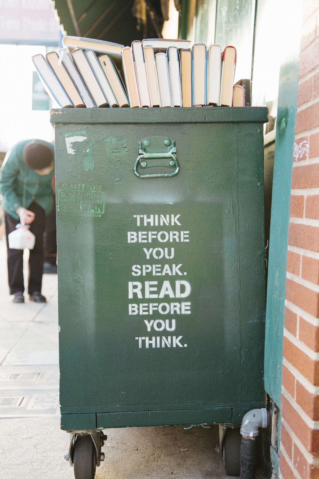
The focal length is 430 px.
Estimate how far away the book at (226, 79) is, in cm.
201.4
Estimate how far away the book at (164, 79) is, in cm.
198.8
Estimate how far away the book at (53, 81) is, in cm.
198.4
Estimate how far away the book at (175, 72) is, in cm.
199.1
